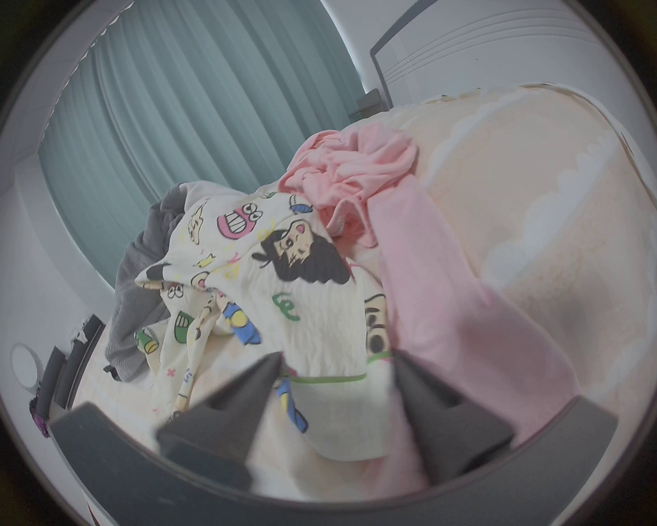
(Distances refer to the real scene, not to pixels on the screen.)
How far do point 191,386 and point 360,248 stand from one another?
174 mm

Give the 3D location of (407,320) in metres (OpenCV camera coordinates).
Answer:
(0.040, 0.029, 0.082)

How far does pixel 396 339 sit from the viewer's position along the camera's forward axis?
83mm

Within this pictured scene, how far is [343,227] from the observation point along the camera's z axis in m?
0.14

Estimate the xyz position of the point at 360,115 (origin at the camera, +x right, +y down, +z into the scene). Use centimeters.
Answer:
(20.7, -93.2, 91.4)

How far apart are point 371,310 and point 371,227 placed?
0.06 m

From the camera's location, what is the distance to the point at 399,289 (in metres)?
0.09

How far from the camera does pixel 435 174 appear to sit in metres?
0.09

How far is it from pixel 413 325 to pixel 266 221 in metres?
0.13

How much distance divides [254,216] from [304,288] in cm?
9.0

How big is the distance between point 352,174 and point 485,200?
0.10m

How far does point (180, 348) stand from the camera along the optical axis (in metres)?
0.13

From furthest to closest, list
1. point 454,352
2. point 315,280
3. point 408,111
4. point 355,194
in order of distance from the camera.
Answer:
point 408,111
point 355,194
point 315,280
point 454,352

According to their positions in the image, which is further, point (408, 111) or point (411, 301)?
point (408, 111)

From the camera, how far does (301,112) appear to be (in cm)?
94.2

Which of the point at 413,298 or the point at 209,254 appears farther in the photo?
the point at 209,254

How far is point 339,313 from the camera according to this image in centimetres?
9.7

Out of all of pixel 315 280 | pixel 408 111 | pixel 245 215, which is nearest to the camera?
pixel 315 280

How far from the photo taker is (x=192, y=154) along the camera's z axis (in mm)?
903

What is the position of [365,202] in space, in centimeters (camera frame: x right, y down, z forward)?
(2.8, -4.6, 12.9)

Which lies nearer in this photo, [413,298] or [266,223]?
[413,298]

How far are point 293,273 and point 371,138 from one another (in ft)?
0.52

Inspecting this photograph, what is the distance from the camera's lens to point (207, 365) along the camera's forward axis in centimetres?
11.7
